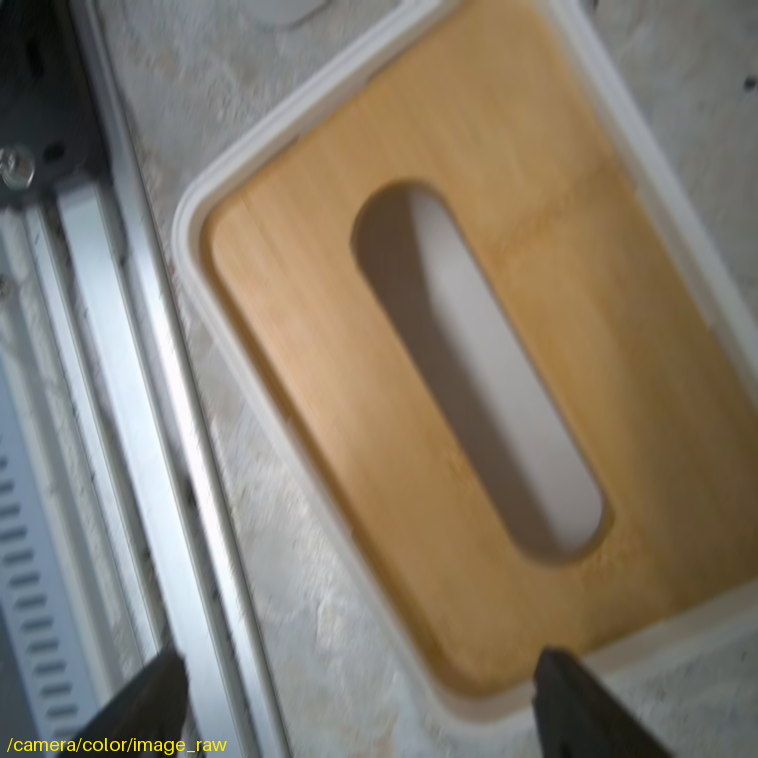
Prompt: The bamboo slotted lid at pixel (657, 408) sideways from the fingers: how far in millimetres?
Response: 98 millimeters right.

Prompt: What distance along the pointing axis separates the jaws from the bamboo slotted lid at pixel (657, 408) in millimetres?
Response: Approximately 70 millimeters.

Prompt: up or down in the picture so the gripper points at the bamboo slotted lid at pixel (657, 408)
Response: Up.

